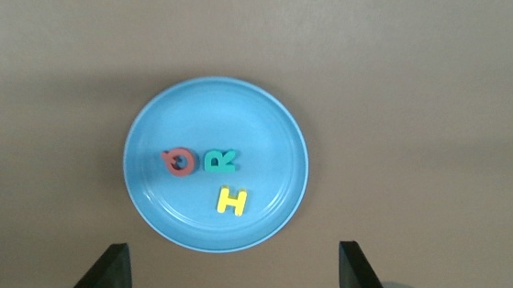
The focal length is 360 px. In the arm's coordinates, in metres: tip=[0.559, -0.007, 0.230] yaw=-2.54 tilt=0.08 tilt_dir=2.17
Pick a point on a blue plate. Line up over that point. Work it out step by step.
Blue plate: at (266, 125)
Spot straight below the gripper: (247, 130)
Offset right in the image: about 0.022 m
Offset up in the image: about 0.006 m
Image right, in the arm's axes = (cos(yaw), sin(yaw)) = (cos(-2.54), sin(-2.54)) = (-0.824, -0.566)
Image up, in the arm's axes = (-sin(yaw), cos(yaw)) = (0.566, -0.824)
Move = offset right * image right + offset up * image up = 0.022 * (-0.824, -0.566) + 0.006 * (0.566, -0.824) = (-0.015, -0.017) m
New position = tip + move = (0.559, -0.007) + (-0.015, -0.017) = (0.544, -0.024) m
Length of the move = sqrt((-0.015)^2 + (-0.017)^2) = 0.023 m
Already lined up (within 0.02 m)? 0.023 >= 0.02, so no
